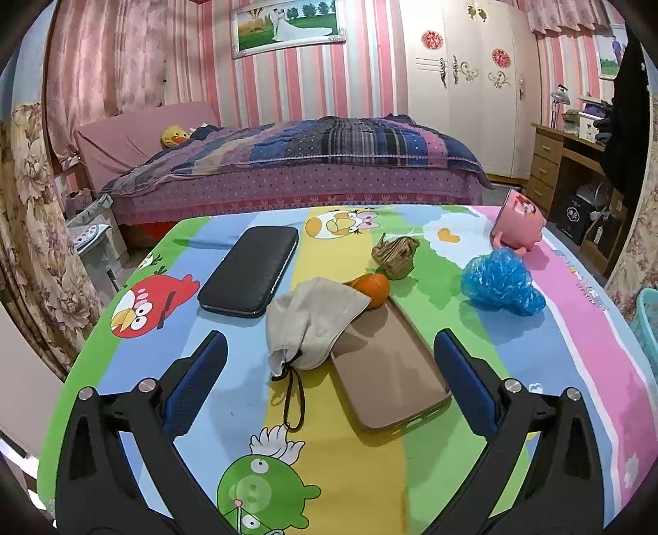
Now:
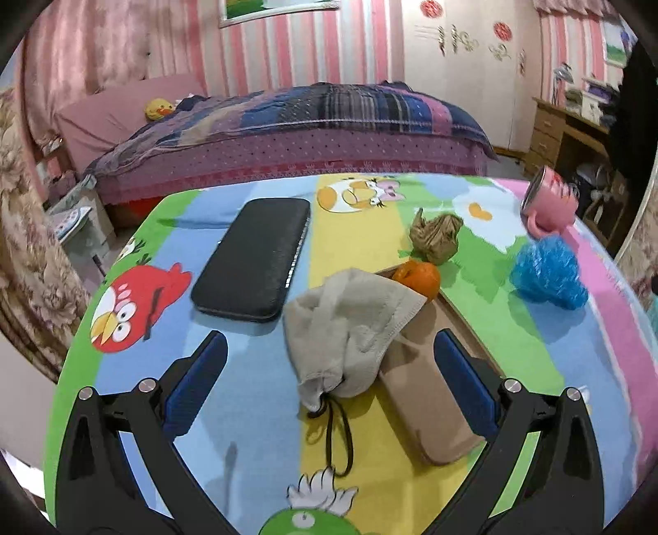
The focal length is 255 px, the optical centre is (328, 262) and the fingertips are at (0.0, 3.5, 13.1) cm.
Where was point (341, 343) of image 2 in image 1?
[301, 327]
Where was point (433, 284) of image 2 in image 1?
[379, 289]
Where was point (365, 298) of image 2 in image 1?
[324, 297]
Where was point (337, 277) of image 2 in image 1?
[306, 283]
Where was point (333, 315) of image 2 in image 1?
[298, 308]
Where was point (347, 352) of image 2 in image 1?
[306, 335]
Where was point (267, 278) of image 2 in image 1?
[257, 286]
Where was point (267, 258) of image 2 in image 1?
[259, 271]
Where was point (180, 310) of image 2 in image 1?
[188, 308]
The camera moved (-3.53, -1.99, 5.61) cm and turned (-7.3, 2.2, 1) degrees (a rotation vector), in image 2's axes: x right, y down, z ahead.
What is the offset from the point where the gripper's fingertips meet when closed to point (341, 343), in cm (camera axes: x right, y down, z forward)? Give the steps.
In image 1: (301, 327)
Lens distortion: small
With the camera's turn undone = (301, 327) rotated by (7.3, -2.2, -1) degrees = (293, 294)
Disparity in y = 294 - 343 = -49 px
Pixels from centre = 294 - 262 = 32 px
Depth = (focal length × move down - pixels from centre × move ahead) / disparity = (255 × (-1.99) - 32 × 5.61) / (-49) = (-507.45 - 179.52) / (-49) = -686.97 / (-49) = 14.0 cm
Right of the camera ≈ 0.7 cm
Down from the camera ≈ 4.6 cm
From the fingertips = (right, down, depth) - fingertips = (0.7, 4.6, 14.0) - (0.0, 3.5, 13.1) = (0.7, 1.1, 0.9) cm
Between the fingers? maybe
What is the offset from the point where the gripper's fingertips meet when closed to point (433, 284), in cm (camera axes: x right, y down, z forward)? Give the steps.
In image 1: (379, 289)
Lens distortion: too large to triangulate
Depth ≈ 16.7 cm
Right of the camera ≈ 7.3 cm
Down from the camera ≈ 1.6 cm
From the fingertips = (right, down, depth) - fingertips = (7.3, 1.6, 16.7) - (0.0, 3.5, 13.1) = (7.3, -1.9, 3.6) cm
Between the fingers? no
